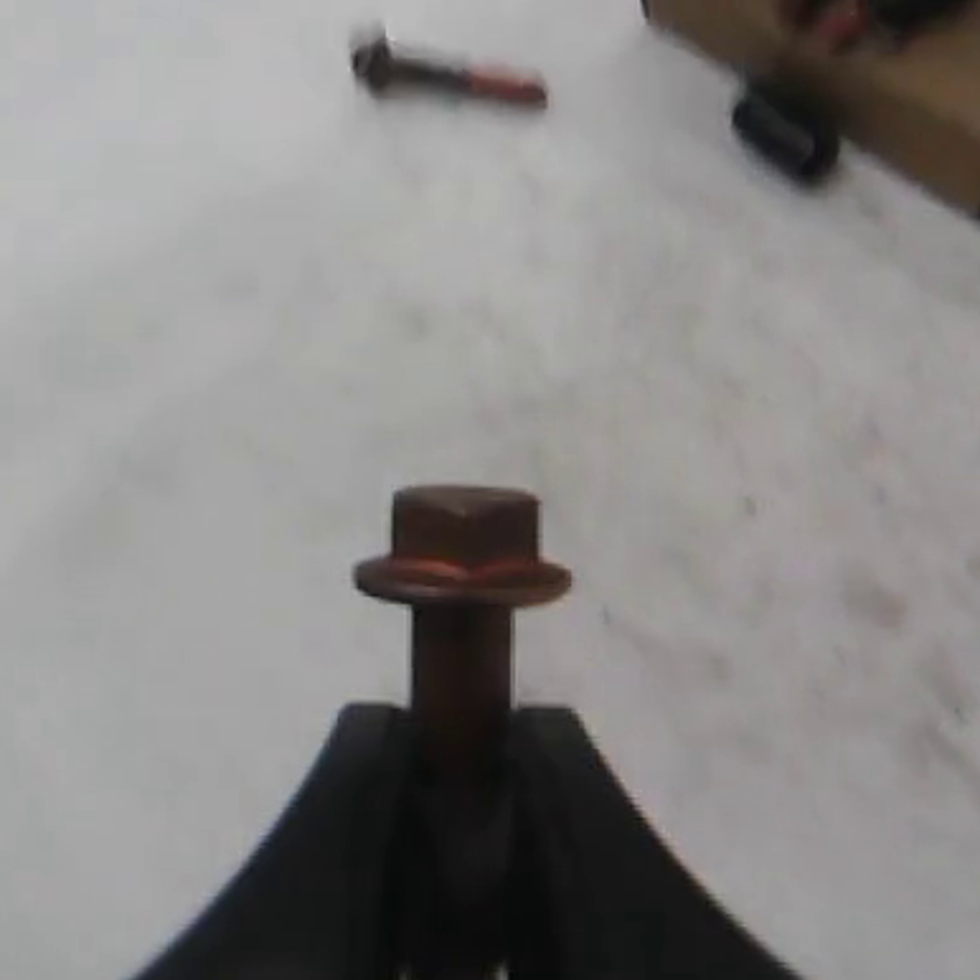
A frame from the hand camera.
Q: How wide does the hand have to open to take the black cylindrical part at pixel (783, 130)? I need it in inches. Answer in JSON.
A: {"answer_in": 0.8}
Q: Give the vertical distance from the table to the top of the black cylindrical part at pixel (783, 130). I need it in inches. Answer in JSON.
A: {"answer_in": 0.8}
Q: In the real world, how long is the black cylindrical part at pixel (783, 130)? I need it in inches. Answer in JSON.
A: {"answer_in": 1.5}
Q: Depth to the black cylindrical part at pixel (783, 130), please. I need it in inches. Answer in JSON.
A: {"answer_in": 16.5}
